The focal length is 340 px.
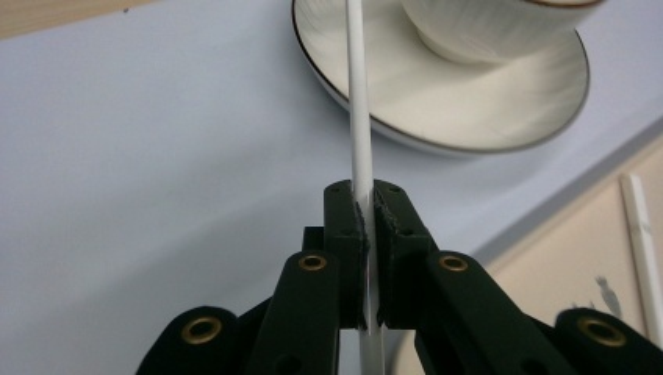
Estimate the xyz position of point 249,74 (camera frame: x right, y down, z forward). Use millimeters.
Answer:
(-50, -69, 205)

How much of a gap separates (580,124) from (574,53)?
0.048 m

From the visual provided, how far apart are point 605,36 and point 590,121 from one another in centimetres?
10.0

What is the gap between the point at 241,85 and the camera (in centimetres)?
20.1

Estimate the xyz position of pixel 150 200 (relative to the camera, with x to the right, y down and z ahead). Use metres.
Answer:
(-0.089, 0.006, 0.167)

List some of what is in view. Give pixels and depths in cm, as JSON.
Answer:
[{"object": "thin white chopstick", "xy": [358, 117], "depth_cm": 10.9}, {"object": "white bowl", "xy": [485, 27], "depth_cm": 16.5}, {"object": "white saucer", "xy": [469, 110], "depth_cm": 20.7}]

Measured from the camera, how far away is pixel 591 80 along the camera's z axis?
0.249m

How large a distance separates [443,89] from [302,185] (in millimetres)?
108

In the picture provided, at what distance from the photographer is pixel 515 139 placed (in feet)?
0.612

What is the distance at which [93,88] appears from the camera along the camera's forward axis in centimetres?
18.8

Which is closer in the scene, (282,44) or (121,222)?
(121,222)

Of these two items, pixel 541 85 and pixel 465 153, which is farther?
pixel 541 85

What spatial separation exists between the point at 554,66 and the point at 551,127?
58 mm

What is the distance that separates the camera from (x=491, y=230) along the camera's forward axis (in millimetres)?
184

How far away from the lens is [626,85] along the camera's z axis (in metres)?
0.252

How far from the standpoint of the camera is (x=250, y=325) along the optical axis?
60mm

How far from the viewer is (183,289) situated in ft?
0.501

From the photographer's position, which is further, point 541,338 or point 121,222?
point 121,222
